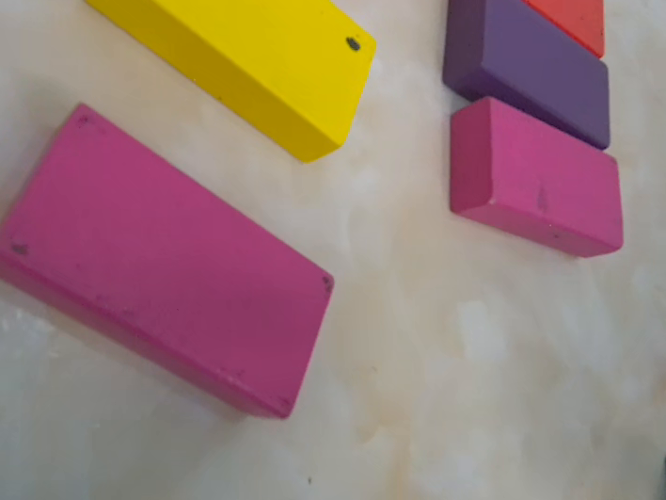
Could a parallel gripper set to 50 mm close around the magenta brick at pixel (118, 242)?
Yes.

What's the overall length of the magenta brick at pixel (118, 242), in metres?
About 0.059 m.

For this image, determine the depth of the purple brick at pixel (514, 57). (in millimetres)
About 179 mm.

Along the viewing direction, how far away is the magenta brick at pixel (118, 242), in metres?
About 0.106 m.

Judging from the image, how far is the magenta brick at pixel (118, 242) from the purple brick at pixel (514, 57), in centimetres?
About 12.5 cm.

